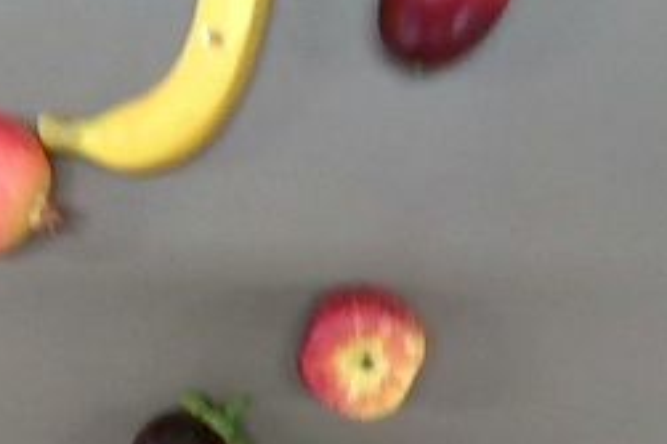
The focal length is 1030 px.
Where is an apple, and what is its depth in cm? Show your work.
Position in the image: (360, 354)
Opposite edges: (336, 410), (389, 291)
Size in pixels = √((389 - 336)² + (410 - 291)²) = 130 px
Actual size ≈ 6.8 cm
Depth = focal length · actual size / size in pixels = 1030 · 6.8 / 130 = 53.9 cm
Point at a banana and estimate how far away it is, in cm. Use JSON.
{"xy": [203, 49], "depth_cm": 51.5}
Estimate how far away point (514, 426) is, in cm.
60.4
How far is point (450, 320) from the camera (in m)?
0.587
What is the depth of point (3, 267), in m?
0.592
